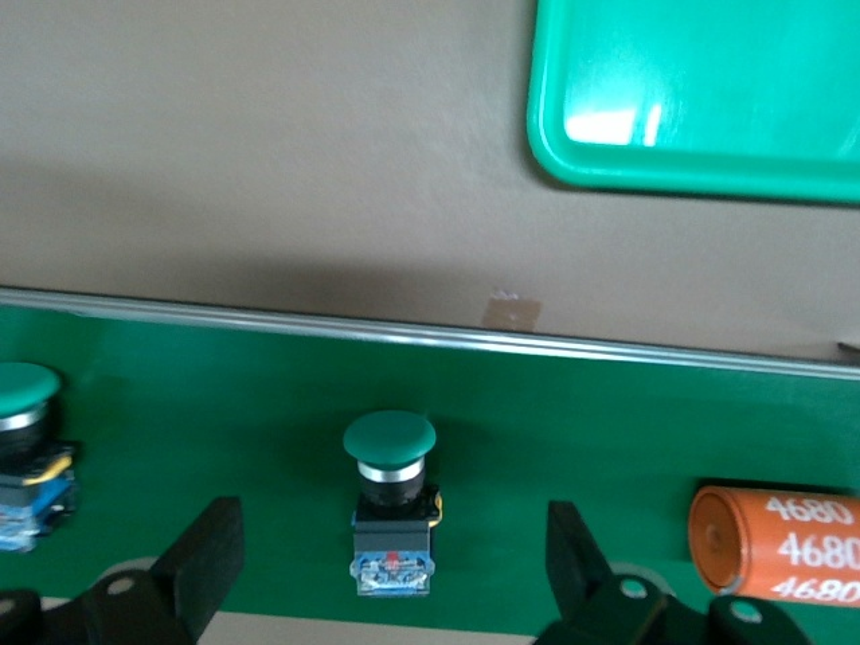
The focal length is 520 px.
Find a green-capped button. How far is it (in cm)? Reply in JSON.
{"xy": [390, 440], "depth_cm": 22.4}
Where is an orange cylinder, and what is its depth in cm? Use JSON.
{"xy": [777, 544], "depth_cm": 20.9}
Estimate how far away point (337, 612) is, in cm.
25.7
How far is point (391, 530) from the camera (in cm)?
22.1
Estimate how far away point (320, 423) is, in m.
0.24
